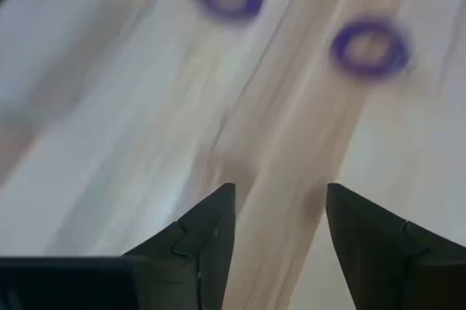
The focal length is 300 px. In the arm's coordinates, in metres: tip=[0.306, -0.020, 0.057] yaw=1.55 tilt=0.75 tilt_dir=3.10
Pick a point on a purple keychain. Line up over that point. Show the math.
Purple keychain: pixel (366, 27)
Where the gripper would land: (271, 227)
Offset right in the picture ≈ 0.076 m
Offset up in the picture ≈ 0.151 m
Picture right, in the arm's axes = (cos(yaw), sin(yaw)) = (cos(1.55), sin(1.55)) = (0.021, 1.000)
Picture up, in the arm's axes = (-sin(yaw), cos(yaw)) = (-1.000, 0.021)
Move = offset right · picture right + offset up · picture up = 0.076 · (0.021, 1.000) + 0.151 · (-1.000, 0.021) = (-0.149, 0.079) m
Goal = tip + move = (0.306, -0.020) + (-0.149, 0.079) = (0.157, 0.059) m
Distance to move = √((-0.149)² + 0.079²) = 0.169 m
Lined up already (within 0.02 m)? 0.169 ≥ 0.02, so no
